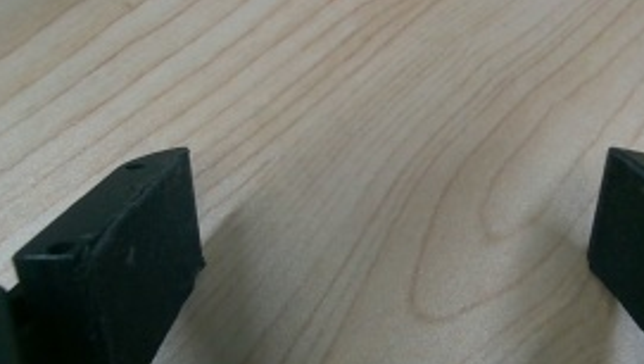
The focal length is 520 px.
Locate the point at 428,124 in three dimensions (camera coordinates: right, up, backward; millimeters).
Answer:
(24, 13, -114)

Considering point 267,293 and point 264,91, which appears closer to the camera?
point 267,293

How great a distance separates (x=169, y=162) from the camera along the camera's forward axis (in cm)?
8.9

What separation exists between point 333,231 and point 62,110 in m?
0.07

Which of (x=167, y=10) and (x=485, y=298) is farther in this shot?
(x=167, y=10)

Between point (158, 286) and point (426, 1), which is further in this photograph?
point (426, 1)

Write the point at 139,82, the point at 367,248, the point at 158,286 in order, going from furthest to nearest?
1. the point at 139,82
2. the point at 367,248
3. the point at 158,286

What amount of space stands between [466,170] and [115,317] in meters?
0.07

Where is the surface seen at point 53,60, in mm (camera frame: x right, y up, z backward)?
(-63, 29, -128)

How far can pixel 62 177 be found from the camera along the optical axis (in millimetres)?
114

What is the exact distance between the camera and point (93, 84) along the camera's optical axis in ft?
0.41

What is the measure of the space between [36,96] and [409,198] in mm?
88

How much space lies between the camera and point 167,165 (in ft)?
0.29

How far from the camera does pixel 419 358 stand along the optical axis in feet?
0.30

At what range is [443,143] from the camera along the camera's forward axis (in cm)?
11.2

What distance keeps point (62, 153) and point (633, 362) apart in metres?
0.12

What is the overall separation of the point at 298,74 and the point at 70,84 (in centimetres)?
5.3

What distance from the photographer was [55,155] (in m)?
0.12

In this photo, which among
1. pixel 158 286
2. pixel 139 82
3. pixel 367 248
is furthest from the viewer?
pixel 139 82

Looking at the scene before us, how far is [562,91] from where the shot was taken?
0.12 metres

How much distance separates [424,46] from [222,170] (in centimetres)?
5.6

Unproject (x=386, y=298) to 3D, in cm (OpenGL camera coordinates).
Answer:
(1.2, -2.2, -9.8)

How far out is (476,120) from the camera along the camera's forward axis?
114mm
